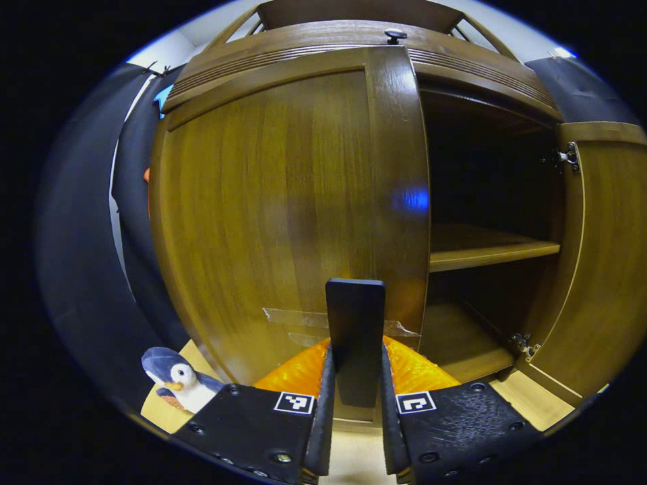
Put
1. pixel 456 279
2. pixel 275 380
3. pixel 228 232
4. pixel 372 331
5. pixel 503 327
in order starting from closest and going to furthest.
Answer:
1. pixel 275 380
2. pixel 372 331
3. pixel 228 232
4. pixel 503 327
5. pixel 456 279

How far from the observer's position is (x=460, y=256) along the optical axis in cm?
17.8

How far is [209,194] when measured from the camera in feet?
0.564

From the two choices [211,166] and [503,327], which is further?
[503,327]

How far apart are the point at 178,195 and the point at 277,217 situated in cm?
11.9

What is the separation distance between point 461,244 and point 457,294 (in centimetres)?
39.6

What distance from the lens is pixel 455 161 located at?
1.277 ft

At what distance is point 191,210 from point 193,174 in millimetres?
38

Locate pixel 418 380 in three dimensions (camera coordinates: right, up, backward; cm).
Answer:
(4.2, -7.5, -7.5)

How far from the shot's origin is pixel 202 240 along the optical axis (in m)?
0.186

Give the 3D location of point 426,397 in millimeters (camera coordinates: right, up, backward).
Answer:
(37, -71, -57)

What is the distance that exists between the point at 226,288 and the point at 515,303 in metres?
0.460

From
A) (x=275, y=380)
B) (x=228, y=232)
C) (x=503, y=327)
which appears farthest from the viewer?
(x=503, y=327)

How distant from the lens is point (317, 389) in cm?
8.1

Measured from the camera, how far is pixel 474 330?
0.360 meters

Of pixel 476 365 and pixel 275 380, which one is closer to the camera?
pixel 275 380

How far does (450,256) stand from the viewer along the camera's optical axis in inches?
7.16

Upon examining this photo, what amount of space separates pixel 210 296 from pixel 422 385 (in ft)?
0.693

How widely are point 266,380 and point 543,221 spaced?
379 mm

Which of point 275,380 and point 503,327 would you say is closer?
point 275,380

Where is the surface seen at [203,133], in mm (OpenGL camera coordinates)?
(-121, 116, -159)

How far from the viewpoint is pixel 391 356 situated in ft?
0.345

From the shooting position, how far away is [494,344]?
29.2 centimetres
